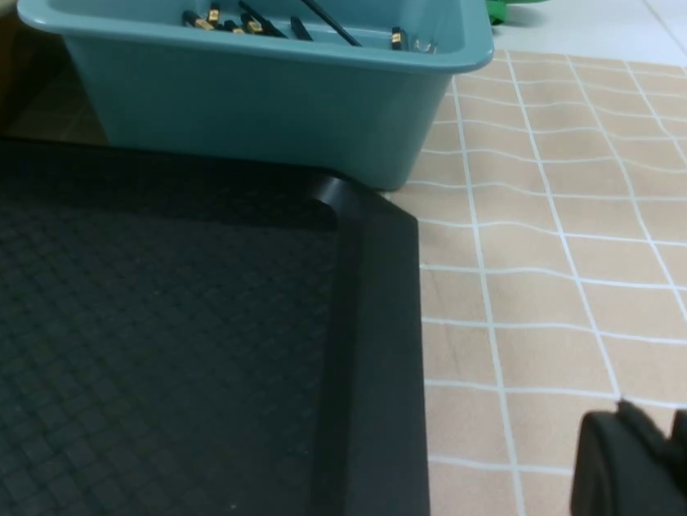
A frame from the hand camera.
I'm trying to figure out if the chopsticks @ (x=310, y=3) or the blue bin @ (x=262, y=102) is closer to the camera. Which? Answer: The blue bin.
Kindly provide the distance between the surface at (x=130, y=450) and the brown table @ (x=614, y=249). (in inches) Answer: The distance is about 10 in.
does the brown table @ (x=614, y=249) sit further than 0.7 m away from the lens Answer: no
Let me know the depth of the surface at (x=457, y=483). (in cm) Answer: Around 27 cm.
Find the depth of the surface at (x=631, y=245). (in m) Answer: The depth is 0.39 m.
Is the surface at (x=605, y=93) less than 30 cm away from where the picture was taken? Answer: no
